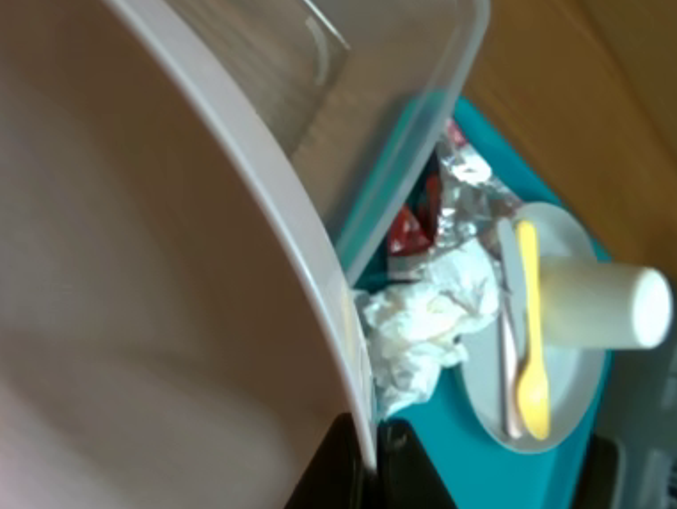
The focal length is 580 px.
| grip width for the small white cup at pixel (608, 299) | 6.1 cm |
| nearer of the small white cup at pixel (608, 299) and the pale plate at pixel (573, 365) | the small white cup |
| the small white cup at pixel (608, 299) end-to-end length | 8.9 cm |
